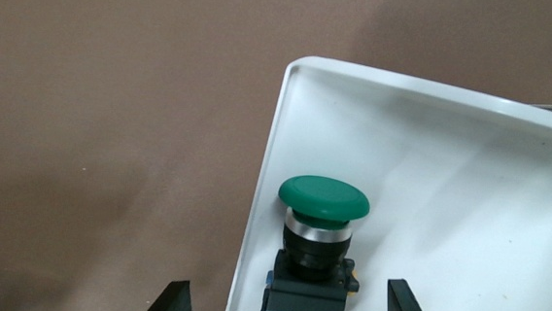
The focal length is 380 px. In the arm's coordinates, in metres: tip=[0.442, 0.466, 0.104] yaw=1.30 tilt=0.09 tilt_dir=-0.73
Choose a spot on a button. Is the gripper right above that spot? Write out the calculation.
Button: at (313, 259)
Going straight down, the gripper lands at: (288, 290)
Gap right in the picture: about 0.011 m
Gap up in the picture: about 0.019 m
Picture right, in the arm's axes = (cos(yaw), sin(yaw)) = (cos(1.30), sin(1.30)) = (0.267, 0.964)
Picture up, in the arm's axes = (-sin(yaw), cos(yaw)) = (-0.964, 0.267)
Move = gap right * picture right + gap up * picture up = 0.011 * (0.267, 0.964) + 0.019 * (-0.964, 0.267) = (-0.015, 0.016) m
New position = tip + move = (0.442, 0.466) + (-0.015, 0.016) = (0.427, 0.482) m
Length of the move = sqrt((-0.015)^2 + 0.016^2) = 0.022 m
Lined up (within 0.02 m)? 0.022 >= 0.02, so no
